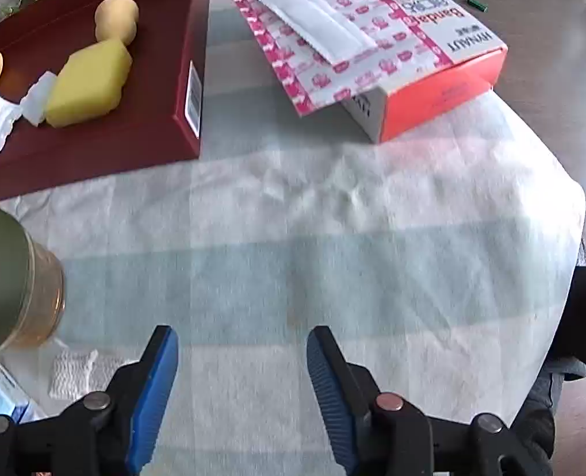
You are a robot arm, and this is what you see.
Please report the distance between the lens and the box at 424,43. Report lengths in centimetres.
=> roughly 15.8 cm
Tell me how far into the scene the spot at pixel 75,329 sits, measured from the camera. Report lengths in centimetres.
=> roughly 17.2 cm
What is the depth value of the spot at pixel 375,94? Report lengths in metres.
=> roughly 0.161 m
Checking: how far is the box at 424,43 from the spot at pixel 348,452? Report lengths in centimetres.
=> roughly 18.4 cm
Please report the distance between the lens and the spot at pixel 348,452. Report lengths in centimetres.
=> roughly 7.0 cm
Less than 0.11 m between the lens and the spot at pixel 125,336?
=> no
